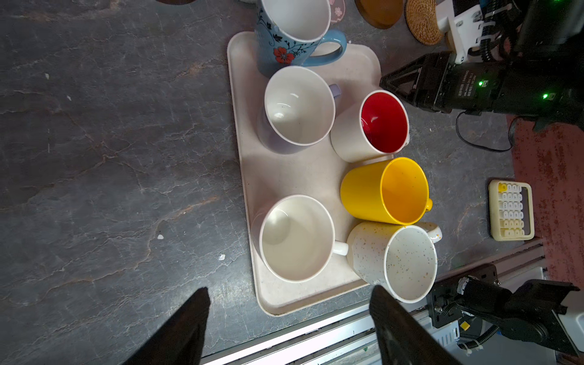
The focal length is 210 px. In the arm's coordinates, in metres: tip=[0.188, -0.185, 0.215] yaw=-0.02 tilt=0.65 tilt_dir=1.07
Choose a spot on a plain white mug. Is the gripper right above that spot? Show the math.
Plain white mug: at (293, 228)
Where the gripper would land: (241, 234)
Offset right in the picture: about 0.072 m
Offset up in the picture: about 0.006 m
Picture right, in the arm's axes = (cos(yaw), sin(yaw)) = (cos(-0.02), sin(-0.02)) = (1.000, -0.020)
Picture up, in the arm's axes = (-sin(yaw), cos(yaw)) = (0.020, 1.000)
Move = offset right * picture right + offset up * picture up = 0.072 * (1.000, -0.020) + 0.006 * (0.020, 1.000) = (0.072, 0.005) m
New position = tip + move = (0.188, -0.185) + (0.072, 0.005) = (0.260, -0.180) m
Distance to move = sqrt(0.072^2 + 0.005^2) = 0.072 m
Lined up (within 0.02 m)? 0.072 >= 0.02, so no
